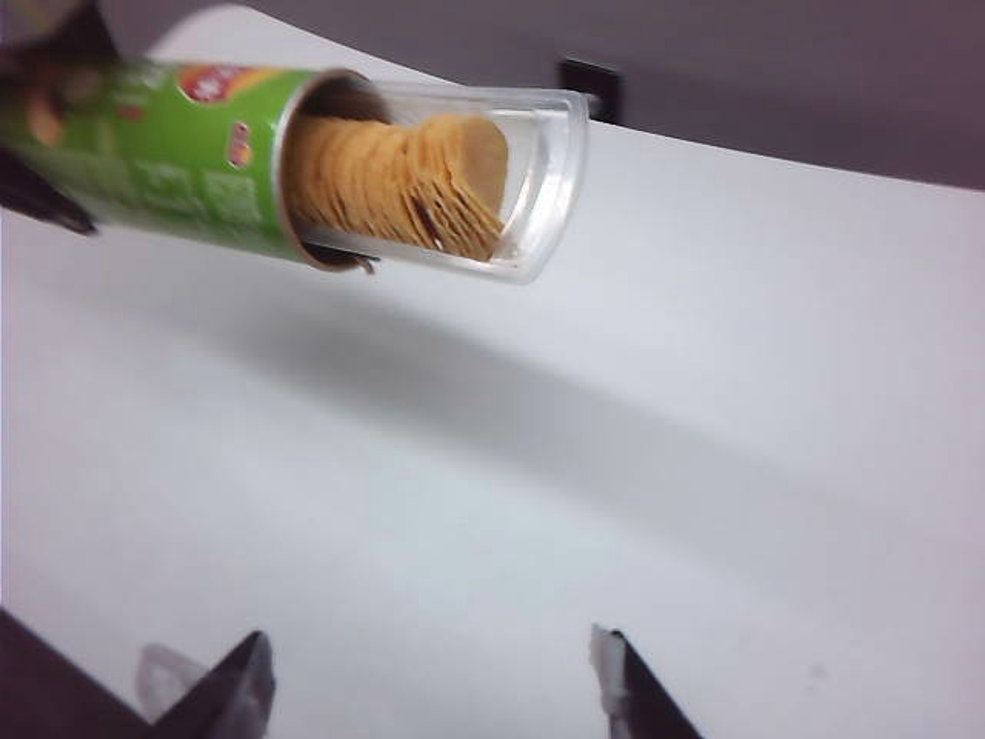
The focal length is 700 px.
Judging by the wrist camera, the tool tip reaches alignment with the chips seen at 400,177 by moving up.
